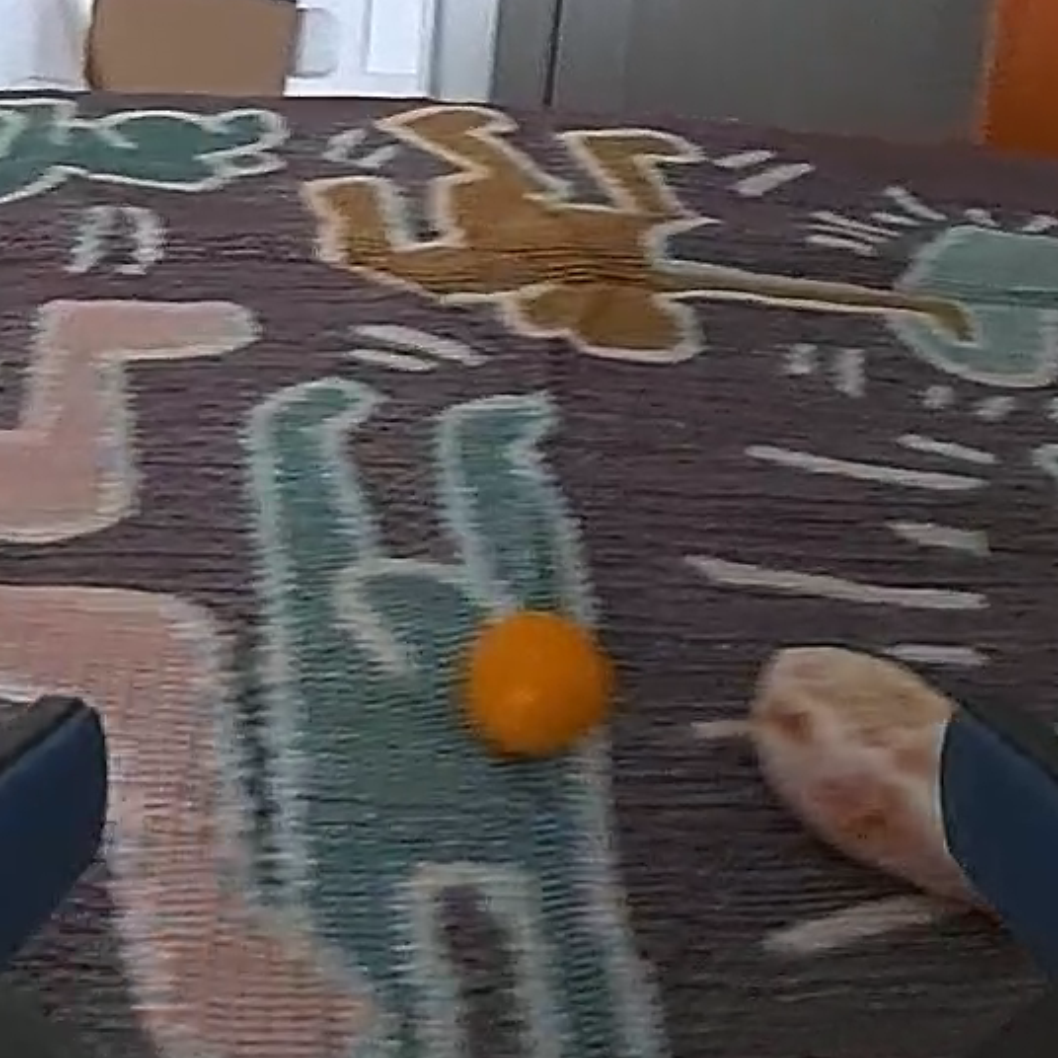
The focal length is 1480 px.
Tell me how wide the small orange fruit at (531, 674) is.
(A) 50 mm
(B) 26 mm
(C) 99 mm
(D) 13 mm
(B) 26 mm
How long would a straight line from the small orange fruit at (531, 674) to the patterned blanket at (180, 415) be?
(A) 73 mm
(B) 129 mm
(B) 129 mm
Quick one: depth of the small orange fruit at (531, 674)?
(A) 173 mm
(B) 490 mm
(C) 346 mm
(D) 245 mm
(D) 245 mm
